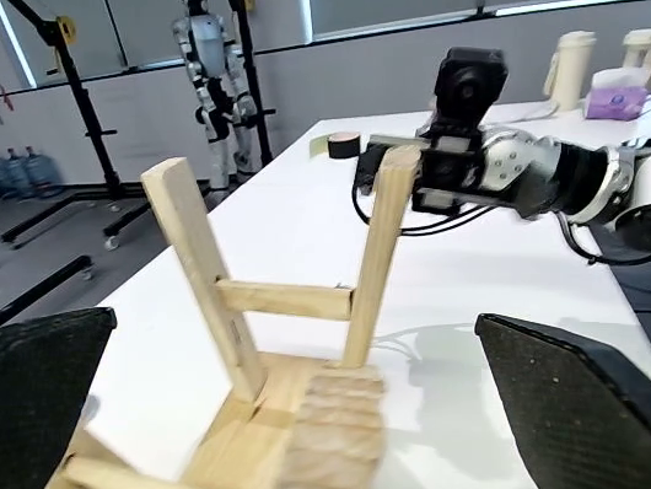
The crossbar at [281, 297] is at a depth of 278mm.
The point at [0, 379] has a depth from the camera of 57mm.
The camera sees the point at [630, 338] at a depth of 392mm.
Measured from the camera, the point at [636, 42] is 1016mm away.
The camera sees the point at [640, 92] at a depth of 1017mm.
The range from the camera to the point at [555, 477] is 67mm.
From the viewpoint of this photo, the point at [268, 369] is 391mm away.
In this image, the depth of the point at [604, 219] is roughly 344mm.
